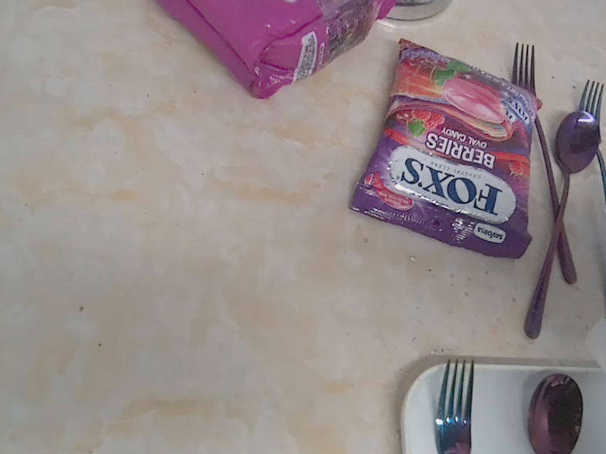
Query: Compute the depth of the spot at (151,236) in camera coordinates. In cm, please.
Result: About 32 centimetres
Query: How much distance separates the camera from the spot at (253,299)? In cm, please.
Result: About 32 centimetres
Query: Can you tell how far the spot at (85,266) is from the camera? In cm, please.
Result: About 30 centimetres
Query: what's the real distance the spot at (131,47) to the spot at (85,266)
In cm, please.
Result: About 16 centimetres
